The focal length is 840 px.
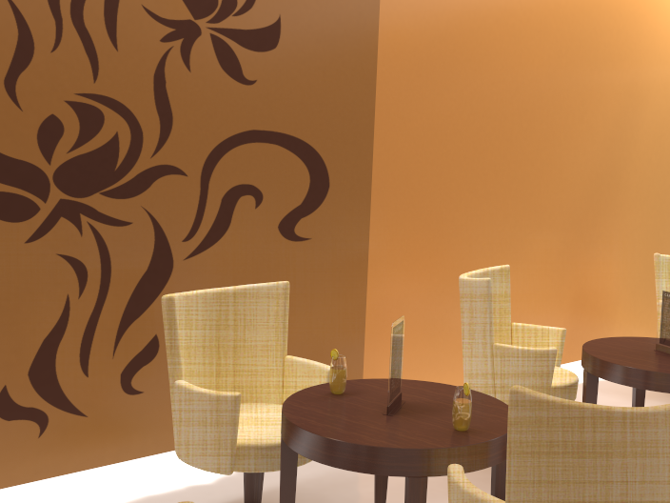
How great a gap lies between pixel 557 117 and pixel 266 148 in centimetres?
263

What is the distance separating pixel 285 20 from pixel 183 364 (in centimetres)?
194

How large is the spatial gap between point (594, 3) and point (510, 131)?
1.41 m

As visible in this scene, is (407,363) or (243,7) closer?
(243,7)

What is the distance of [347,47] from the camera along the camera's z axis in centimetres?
479

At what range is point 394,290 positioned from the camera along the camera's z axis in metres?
5.24

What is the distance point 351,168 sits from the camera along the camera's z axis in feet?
16.1

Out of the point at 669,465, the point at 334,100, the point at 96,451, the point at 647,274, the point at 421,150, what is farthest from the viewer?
the point at 647,274

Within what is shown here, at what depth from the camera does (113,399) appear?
4113 millimetres

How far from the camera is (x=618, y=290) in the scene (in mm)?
6924

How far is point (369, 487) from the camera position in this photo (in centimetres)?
421

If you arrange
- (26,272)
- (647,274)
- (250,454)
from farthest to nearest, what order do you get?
(647,274), (26,272), (250,454)

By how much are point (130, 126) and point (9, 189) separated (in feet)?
2.04

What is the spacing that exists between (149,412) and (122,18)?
1895mm

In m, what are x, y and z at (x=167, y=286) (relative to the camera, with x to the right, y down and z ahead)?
(-0.82, 0.17, 4.22)

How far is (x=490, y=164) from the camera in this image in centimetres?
571

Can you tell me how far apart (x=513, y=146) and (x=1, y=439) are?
12.2 ft

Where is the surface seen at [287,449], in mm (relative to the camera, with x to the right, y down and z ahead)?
(-168, 713, 3114)

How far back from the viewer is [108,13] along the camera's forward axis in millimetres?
3868

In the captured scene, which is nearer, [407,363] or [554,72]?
[407,363]

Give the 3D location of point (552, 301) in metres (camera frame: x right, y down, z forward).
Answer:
(1.65, 0.38, 6.33)

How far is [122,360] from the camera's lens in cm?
412

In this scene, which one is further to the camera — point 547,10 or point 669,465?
point 547,10
